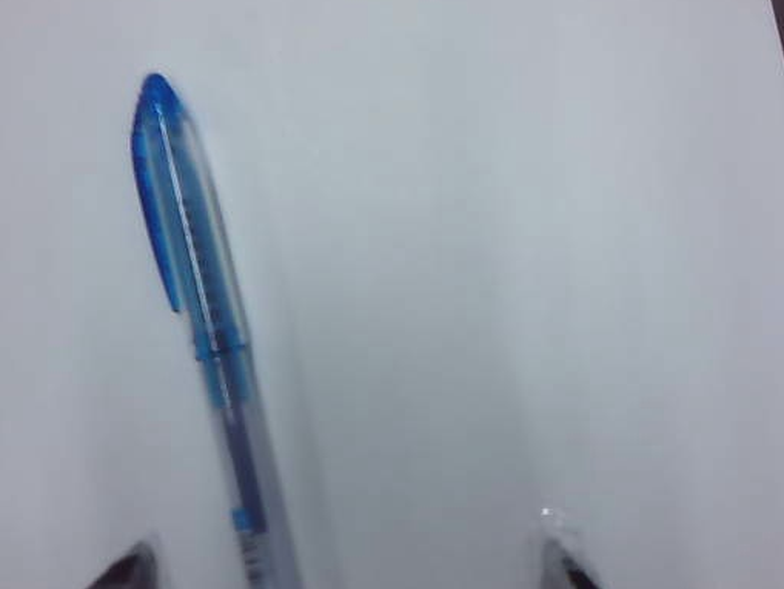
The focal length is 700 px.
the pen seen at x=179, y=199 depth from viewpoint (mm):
175
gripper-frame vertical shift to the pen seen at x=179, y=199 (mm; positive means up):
8
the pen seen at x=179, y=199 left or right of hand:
left
